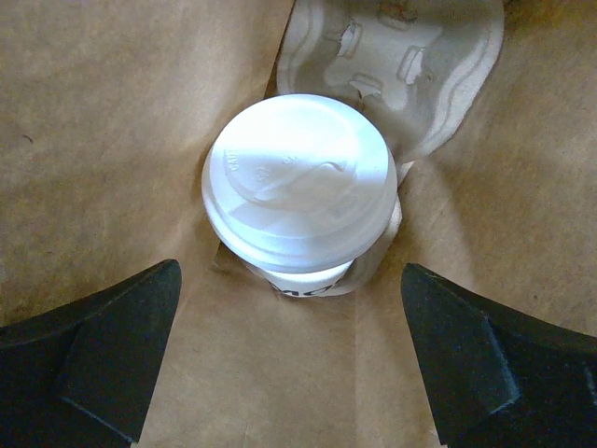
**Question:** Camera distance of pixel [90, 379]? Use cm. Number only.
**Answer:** 8.4

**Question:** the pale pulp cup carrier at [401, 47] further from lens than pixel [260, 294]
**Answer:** no

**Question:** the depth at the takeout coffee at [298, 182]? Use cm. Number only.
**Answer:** 15.1

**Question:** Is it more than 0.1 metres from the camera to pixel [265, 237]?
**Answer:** yes

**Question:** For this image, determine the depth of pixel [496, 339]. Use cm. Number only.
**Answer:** 8.0

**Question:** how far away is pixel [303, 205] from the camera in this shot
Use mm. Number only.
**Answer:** 147

